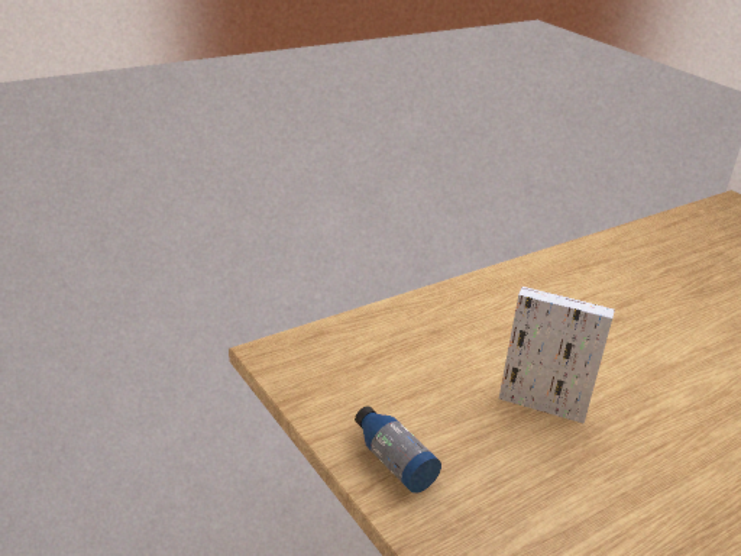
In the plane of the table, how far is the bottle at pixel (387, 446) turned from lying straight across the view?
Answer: around 54°
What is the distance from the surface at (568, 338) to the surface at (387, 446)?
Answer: around 29.7 cm
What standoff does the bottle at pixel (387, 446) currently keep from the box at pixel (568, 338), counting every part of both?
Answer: around 18.7 cm
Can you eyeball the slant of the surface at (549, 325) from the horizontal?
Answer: around 90°
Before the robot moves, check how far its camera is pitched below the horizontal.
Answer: around 32°
